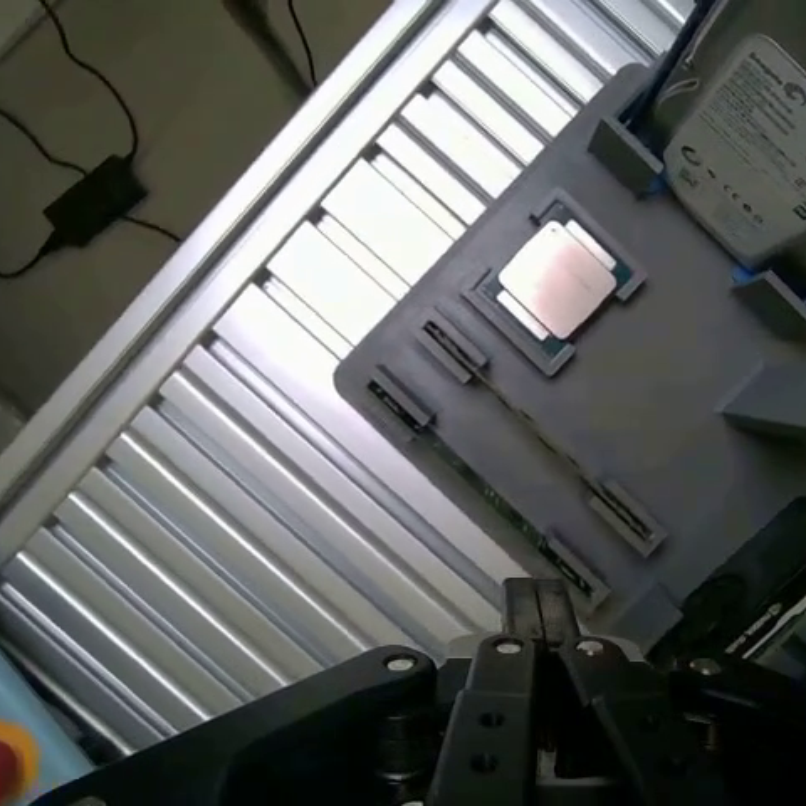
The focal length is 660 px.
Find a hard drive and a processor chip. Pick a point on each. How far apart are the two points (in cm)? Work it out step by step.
Hard drive: at (766, 143), depth: about 21.8 cm
Processor chip: at (563, 282), depth: about 29.3 cm
Gap across the image: about 6.7 cm
Depth gap = 29.3 - 21.8 = 7.5 cm
Straight-line distance = sqrt(gap across the image^2 + depth gap^2) = sqrt(6.7^2 + 7.5^2) = 10.1 cm
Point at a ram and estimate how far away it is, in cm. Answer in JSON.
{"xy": [499, 492], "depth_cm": 31.1}
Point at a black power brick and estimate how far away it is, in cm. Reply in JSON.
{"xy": [96, 197], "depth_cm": 115.3}
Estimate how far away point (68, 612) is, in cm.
32.4
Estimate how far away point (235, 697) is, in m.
0.324
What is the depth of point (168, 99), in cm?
114.3
